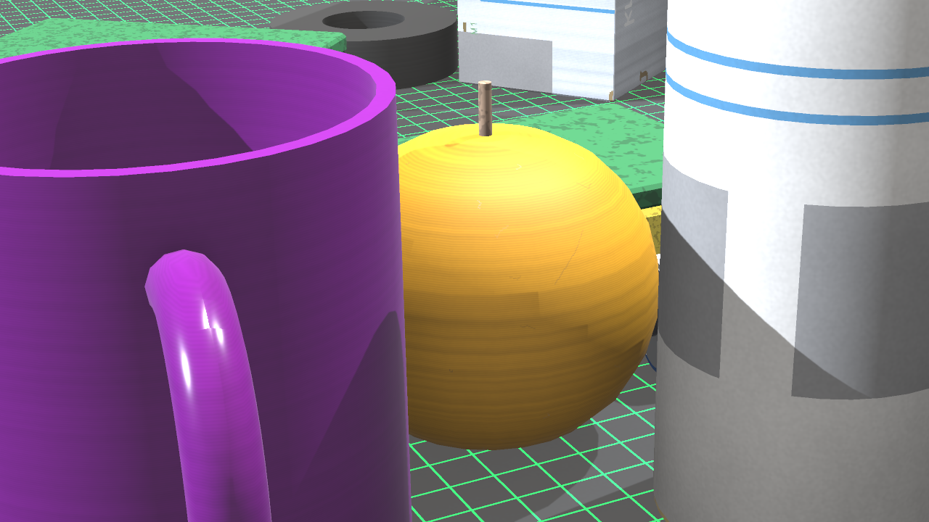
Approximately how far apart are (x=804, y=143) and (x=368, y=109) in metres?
0.064

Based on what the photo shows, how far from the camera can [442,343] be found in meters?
0.263

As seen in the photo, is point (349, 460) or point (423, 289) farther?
point (423, 289)

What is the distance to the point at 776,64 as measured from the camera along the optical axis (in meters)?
0.216

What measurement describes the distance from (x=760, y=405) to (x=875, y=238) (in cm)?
3.3

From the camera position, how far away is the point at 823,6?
210 mm

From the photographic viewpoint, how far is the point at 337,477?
0.736ft

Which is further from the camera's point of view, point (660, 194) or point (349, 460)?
point (660, 194)

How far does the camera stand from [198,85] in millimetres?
266

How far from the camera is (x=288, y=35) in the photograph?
19.04 inches

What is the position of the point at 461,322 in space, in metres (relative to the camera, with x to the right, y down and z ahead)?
(-0.001, 0.011, 0.262)

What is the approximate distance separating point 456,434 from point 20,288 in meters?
0.100

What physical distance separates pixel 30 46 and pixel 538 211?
10.45 inches

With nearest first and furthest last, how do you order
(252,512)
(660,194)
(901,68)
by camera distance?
(252,512) → (901,68) → (660,194)

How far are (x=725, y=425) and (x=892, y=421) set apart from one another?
0.085ft

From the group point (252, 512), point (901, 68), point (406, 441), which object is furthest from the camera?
point (406, 441)

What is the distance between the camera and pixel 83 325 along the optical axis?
200 mm

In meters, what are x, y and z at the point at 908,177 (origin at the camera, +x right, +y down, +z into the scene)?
(0.065, -0.012, 0.219)

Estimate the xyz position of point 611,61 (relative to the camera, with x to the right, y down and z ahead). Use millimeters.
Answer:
(51, -70, 524)

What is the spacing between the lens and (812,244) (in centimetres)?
22.3

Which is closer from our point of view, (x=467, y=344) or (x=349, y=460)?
(x=349, y=460)

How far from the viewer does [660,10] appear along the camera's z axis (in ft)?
1.816

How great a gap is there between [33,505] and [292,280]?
0.163 ft
